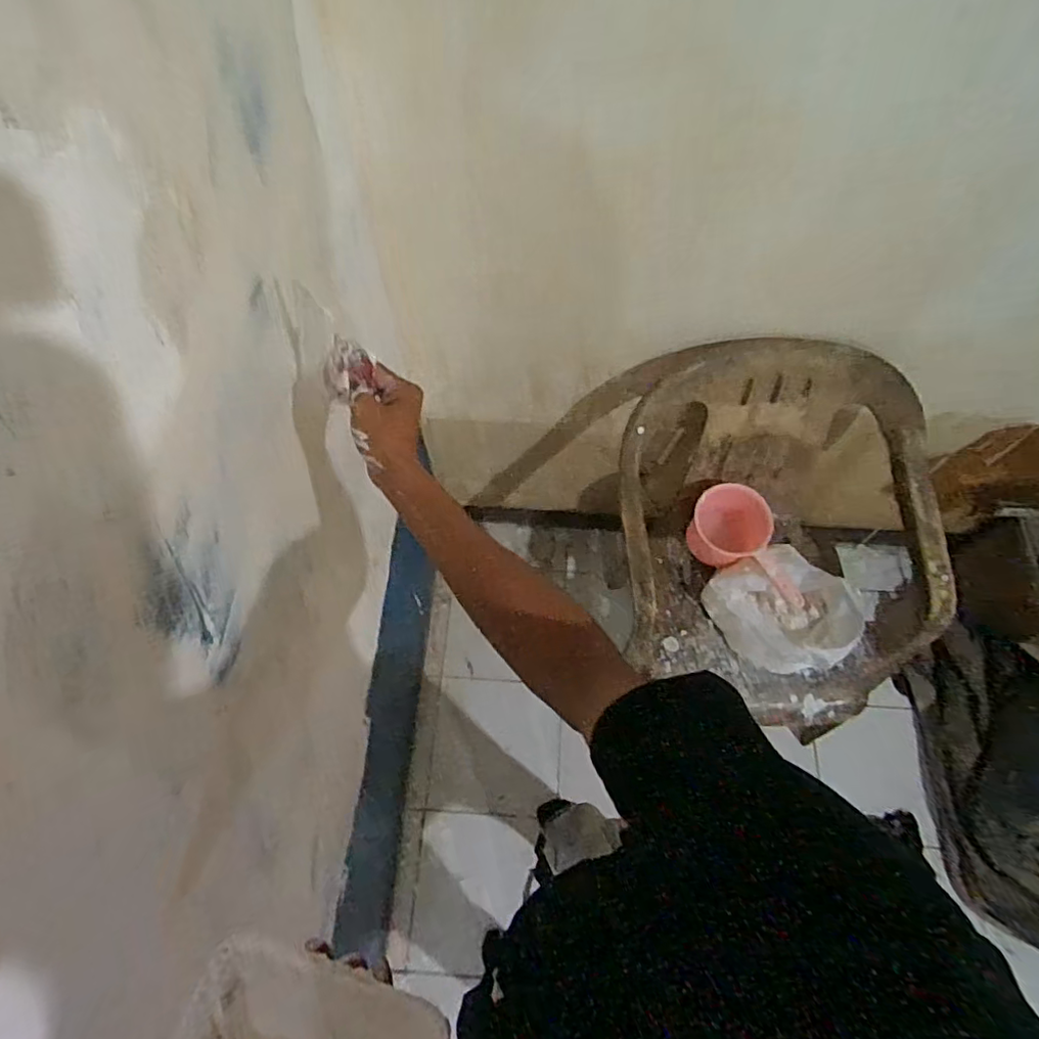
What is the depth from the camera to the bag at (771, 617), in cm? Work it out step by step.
Opposite edges: (704, 609), (862, 610)
Real size across the view ≈ 29.8 cm
Apparent size = √((862 - 704)² + (610 - 609)²) = 158 px
Focal length ≈ 610 px
Depth = focal length · real size / apparent size = 610 · 29.8 / 158 = 115.1 cm
